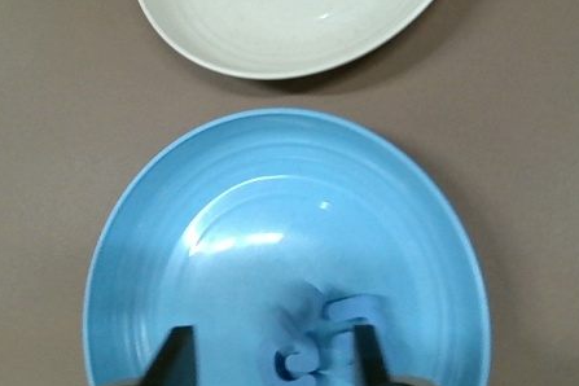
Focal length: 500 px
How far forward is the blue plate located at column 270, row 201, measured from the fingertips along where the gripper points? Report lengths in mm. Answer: 102 mm.
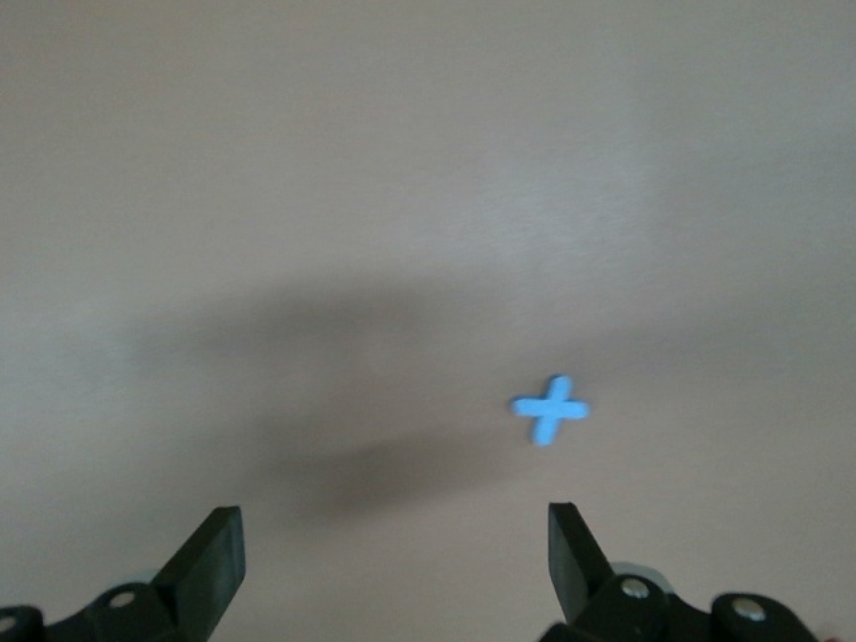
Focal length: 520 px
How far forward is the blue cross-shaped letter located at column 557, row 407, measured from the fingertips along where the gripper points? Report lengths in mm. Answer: 109 mm.
